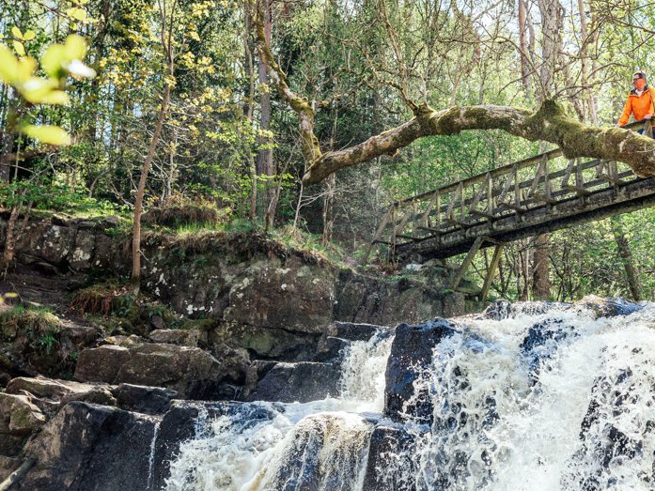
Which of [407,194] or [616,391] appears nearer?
[616,391]

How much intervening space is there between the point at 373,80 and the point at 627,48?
9210mm

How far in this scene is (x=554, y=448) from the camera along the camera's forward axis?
5.88 metres

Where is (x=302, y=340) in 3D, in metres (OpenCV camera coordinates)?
(-0.38, 1.52, 12.43)

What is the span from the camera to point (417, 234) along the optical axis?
15282 mm

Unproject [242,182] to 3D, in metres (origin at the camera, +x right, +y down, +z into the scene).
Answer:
(-1.48, -1.13, 14.10)

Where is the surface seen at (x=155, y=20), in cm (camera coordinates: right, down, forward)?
(-330, -440, 1563)

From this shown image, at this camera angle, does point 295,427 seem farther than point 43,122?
No

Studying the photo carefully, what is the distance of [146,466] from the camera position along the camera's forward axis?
26.2ft

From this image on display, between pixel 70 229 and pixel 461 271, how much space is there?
6.85 m

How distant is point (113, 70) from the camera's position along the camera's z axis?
39.5 ft

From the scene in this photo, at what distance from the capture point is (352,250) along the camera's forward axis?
1936cm

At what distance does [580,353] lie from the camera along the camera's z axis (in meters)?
6.53

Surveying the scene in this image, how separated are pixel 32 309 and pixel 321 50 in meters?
10.8

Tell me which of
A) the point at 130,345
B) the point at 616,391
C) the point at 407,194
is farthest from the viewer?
the point at 407,194

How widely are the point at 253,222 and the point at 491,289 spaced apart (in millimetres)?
7123

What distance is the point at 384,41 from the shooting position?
740 inches

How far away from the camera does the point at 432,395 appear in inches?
270

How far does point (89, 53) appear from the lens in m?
15.8

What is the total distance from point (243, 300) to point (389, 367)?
5.54 meters

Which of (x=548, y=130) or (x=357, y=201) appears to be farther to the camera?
(x=357, y=201)

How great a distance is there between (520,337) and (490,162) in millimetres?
9386

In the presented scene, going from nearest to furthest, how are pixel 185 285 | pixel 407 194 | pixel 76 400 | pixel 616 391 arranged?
pixel 616 391 → pixel 76 400 → pixel 185 285 → pixel 407 194
